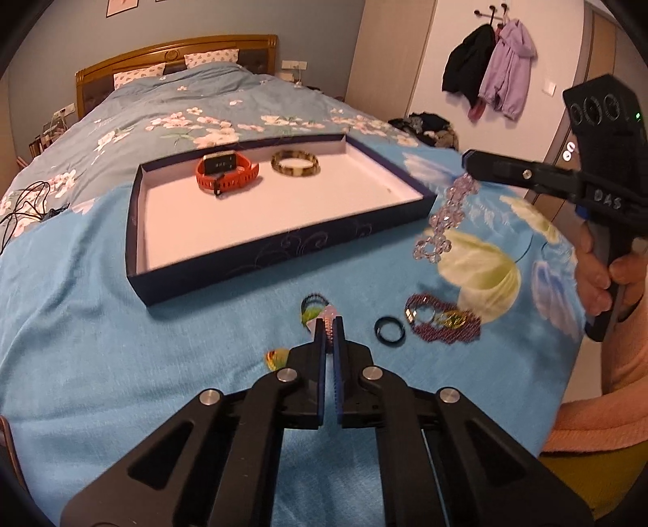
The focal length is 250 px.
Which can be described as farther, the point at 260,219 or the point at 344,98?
the point at 344,98

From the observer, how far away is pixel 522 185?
0.366 feet

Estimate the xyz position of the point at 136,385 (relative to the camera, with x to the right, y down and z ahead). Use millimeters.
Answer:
(-113, 74, 102)

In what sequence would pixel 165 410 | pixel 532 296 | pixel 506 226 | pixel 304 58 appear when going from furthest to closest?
pixel 304 58
pixel 506 226
pixel 532 296
pixel 165 410

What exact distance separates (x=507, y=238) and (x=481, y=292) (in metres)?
0.14

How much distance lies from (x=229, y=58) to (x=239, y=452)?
85.84 inches

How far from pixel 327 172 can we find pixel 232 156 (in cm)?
12.1

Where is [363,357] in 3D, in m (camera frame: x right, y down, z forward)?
(0.014, 0.037, 0.090)

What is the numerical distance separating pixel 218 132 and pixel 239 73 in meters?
1.36

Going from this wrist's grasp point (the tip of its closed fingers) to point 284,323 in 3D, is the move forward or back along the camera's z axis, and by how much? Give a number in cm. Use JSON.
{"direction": "forward", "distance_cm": 2.4}

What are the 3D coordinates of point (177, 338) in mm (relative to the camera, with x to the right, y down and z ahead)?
(-94, 48, 131)

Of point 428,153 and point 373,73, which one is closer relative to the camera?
point 428,153

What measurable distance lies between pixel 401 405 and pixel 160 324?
0.489 feet

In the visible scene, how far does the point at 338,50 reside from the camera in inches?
72.69

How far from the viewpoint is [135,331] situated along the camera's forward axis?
0.408ft

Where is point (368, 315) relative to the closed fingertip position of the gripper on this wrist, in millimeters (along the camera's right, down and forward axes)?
(29, 3, 39)

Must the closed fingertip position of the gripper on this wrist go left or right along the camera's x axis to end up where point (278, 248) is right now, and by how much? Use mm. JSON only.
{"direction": "left", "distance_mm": 35}

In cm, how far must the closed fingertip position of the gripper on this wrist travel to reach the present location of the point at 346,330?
3.3

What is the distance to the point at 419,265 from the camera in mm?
214

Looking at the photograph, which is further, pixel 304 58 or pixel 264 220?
pixel 304 58

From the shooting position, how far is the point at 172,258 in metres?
0.17

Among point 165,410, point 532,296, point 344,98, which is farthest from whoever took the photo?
point 344,98

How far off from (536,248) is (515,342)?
20.9 cm

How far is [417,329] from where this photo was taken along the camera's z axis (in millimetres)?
167

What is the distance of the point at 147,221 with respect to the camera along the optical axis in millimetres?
195

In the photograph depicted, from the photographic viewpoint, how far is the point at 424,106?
158.6 centimetres

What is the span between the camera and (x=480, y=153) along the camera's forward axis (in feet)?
0.40
